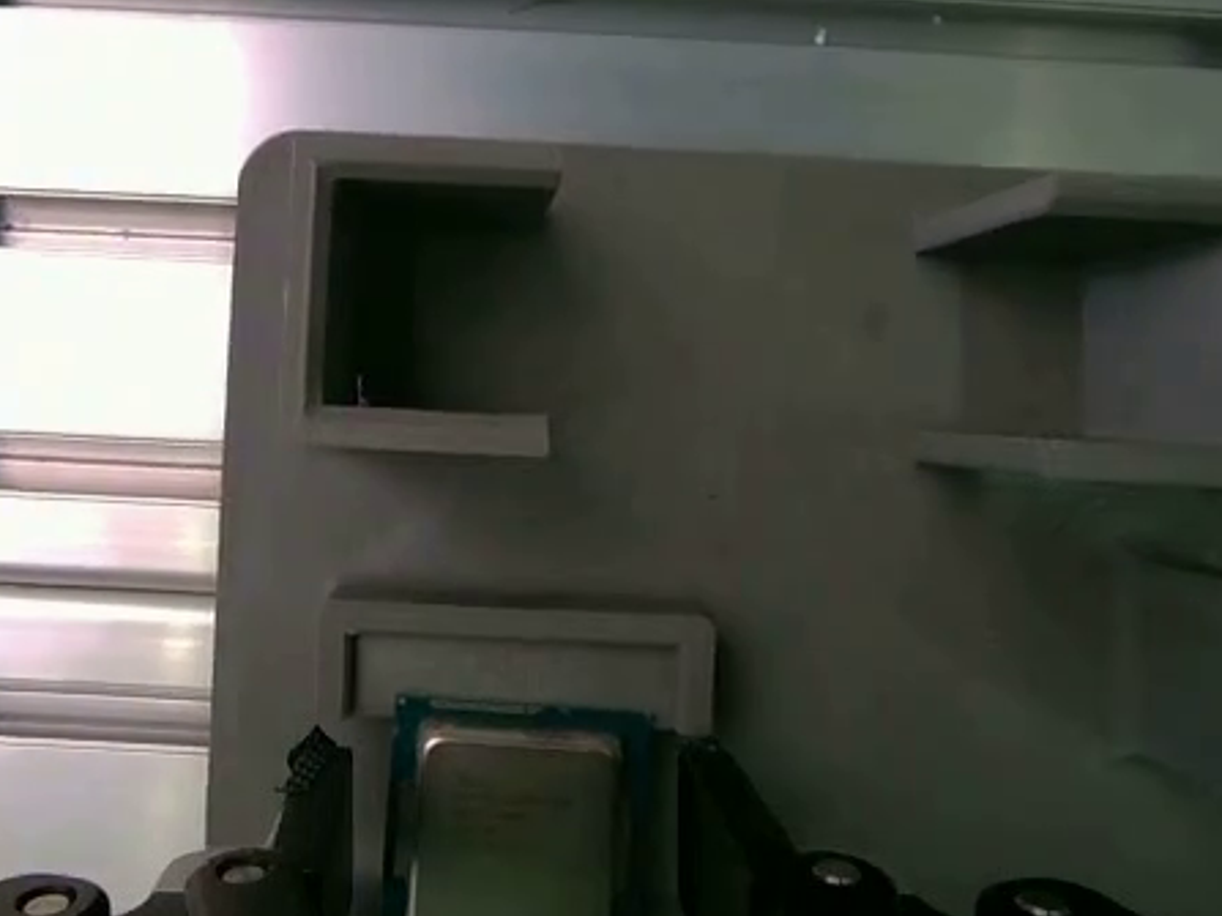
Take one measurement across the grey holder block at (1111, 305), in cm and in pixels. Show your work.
True size ≈ 3.8 cm
Endpoints: (1109, 483), (1113, 182)
Size in pixels = √((1113 − 1109)² + (483 − 182)²) = 301 px
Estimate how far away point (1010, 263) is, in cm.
16.9
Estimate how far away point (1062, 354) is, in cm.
17.1
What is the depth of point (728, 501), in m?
0.17
